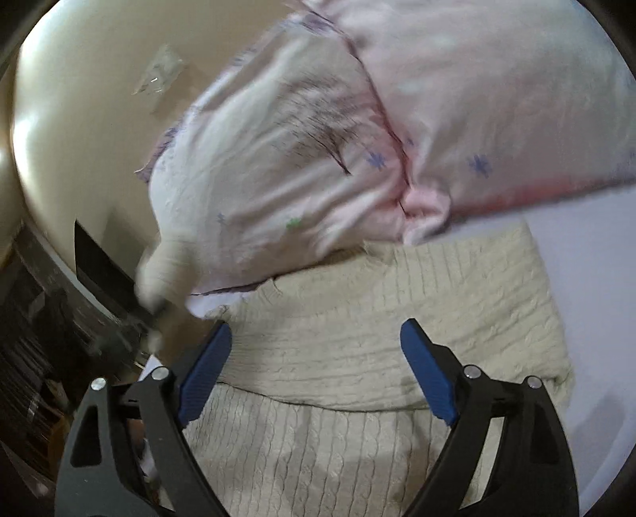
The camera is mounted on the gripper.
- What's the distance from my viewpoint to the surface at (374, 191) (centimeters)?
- roughly 28.2 cm
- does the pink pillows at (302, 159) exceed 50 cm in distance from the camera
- no
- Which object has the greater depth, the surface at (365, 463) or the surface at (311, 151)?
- the surface at (311, 151)
